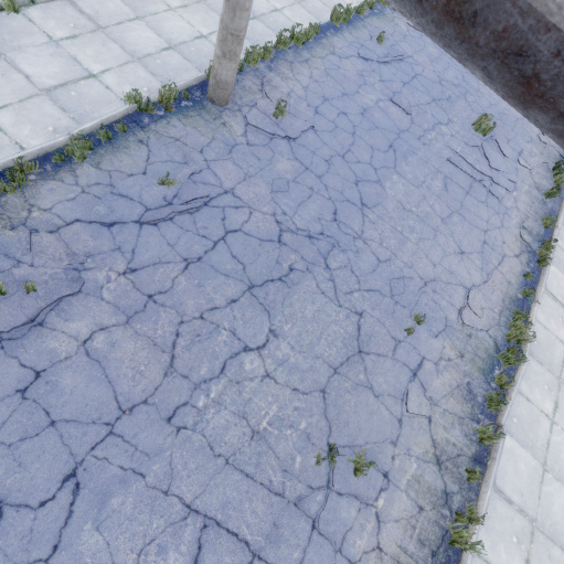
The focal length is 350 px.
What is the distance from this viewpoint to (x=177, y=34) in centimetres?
794

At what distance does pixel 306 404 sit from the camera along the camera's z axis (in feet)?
17.7

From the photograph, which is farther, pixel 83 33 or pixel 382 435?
pixel 83 33

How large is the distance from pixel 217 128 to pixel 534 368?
322 inches

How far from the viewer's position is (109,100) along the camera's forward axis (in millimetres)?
6553

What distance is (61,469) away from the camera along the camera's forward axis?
13.7 feet

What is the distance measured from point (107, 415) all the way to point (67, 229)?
9.12ft

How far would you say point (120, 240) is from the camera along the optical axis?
5518mm

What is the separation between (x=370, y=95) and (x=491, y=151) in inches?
162

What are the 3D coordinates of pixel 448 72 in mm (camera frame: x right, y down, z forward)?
(5683, -7152, 11670)

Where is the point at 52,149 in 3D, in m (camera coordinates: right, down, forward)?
(-3.71, -2.15, 5.74)

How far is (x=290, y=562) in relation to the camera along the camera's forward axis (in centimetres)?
452

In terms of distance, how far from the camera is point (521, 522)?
5741 mm

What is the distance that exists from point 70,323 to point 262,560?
3.86 meters

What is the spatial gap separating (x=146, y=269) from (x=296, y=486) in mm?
3768

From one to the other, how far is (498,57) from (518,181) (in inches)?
457

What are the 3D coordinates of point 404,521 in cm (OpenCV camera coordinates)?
(177, 345, 516)

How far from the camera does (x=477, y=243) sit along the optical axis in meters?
8.34

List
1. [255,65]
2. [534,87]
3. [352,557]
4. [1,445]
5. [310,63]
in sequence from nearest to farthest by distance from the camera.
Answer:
[534,87] < [1,445] < [352,557] < [255,65] < [310,63]

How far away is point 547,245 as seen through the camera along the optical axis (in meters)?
8.94

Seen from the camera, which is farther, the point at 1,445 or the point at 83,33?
the point at 83,33

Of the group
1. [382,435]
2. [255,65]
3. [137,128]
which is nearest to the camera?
[382,435]

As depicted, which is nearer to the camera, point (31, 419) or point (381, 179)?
point (31, 419)
